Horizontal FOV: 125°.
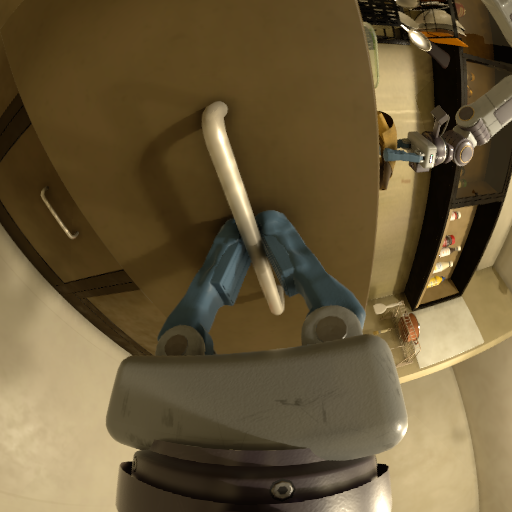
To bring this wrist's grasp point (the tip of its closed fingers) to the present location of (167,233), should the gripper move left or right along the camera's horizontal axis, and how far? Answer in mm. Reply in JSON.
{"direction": "left", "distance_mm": 52}

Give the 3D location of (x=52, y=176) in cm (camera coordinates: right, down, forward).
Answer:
(-38.2, -14.9, 30.7)

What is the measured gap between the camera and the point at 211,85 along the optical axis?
0.256 feet

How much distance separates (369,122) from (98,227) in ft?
0.538

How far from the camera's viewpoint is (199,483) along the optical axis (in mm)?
24

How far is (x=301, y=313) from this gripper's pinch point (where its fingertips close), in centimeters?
9.6

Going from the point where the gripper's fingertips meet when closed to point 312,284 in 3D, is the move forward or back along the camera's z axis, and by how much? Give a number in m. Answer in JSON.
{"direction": "back", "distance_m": 0.043}

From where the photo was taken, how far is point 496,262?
4.180 feet

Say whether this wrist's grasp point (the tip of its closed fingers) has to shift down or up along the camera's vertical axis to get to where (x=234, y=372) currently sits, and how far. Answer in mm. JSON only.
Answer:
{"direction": "down", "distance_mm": 38}

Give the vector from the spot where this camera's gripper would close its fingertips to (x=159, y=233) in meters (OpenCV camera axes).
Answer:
(-0.058, 0.000, 0.009)

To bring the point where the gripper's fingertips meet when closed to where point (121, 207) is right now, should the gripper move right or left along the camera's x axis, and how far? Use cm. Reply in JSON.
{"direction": "left", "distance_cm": 7.8}

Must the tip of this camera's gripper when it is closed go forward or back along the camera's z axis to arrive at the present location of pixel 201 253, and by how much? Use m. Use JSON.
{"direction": "forward", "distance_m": 0.020}

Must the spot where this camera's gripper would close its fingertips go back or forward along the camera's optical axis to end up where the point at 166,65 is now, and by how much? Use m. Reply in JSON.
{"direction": "back", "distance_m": 0.052}

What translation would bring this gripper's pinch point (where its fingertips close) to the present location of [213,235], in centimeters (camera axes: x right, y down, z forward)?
(-2.4, 0.2, 1.0)

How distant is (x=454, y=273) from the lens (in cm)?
134.7

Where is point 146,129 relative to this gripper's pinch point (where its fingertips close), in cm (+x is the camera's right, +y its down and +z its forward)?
(-5.1, -4.5, -3.3)

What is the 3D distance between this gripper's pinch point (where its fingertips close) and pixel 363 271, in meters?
0.084

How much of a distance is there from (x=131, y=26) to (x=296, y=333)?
247 millimetres

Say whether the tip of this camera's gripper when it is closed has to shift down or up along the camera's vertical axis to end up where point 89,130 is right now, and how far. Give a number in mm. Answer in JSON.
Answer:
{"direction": "up", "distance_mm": 50}

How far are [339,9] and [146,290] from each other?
0.685ft
